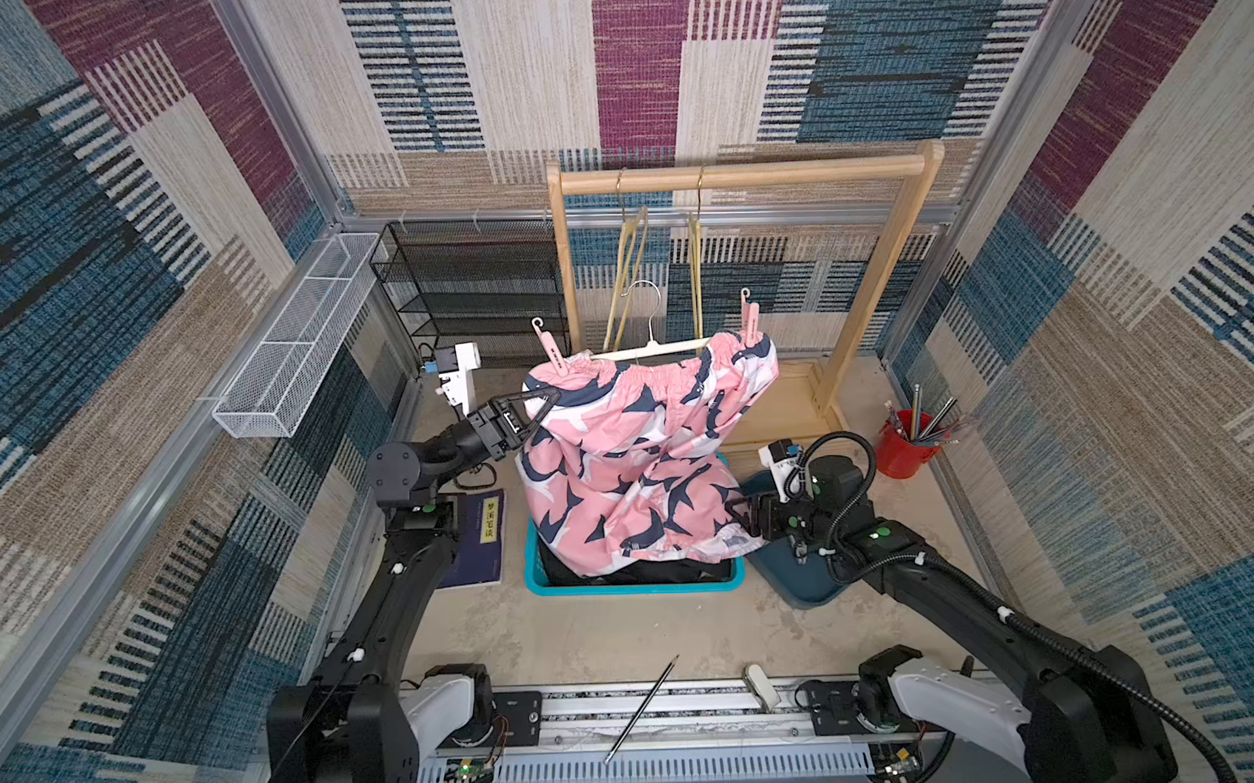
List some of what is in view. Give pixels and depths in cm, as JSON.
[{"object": "aluminium base rail", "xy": [708, 730], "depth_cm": 74.2}, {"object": "small white block", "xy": [756, 677], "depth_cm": 75.3}, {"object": "thin metal rod", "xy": [644, 706], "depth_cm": 76.1}]
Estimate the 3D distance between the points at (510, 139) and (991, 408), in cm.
99.5
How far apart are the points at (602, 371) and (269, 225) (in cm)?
61.5
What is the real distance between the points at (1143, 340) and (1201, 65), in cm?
31.4
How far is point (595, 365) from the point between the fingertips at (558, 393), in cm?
5.9
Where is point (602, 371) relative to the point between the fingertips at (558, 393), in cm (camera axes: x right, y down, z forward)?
5.6, -2.8, -0.1
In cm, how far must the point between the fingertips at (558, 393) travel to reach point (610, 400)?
6.6
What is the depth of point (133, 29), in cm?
57.0
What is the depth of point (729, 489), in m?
0.847
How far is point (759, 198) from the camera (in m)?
0.960
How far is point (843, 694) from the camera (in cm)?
76.1
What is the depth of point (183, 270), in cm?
63.1
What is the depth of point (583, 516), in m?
0.772
